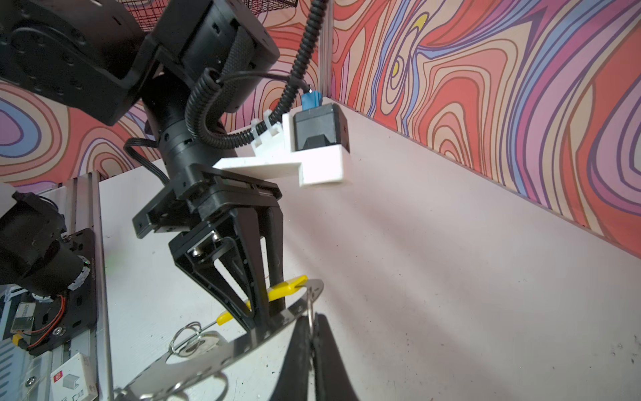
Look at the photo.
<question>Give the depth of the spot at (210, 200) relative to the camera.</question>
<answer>13.6 cm.</answer>
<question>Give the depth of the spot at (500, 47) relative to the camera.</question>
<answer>42.5 cm.</answer>
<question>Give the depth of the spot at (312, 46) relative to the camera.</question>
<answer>13.1 cm.</answer>
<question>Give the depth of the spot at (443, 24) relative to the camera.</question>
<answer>48.3 cm.</answer>
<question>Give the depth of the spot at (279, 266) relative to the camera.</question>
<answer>16.9 cm.</answer>
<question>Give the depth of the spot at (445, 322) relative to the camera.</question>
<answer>30.3 cm.</answer>
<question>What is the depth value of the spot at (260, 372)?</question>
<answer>27.3 cm.</answer>
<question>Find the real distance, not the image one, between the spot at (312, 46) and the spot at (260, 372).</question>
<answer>32.0 cm.</answer>
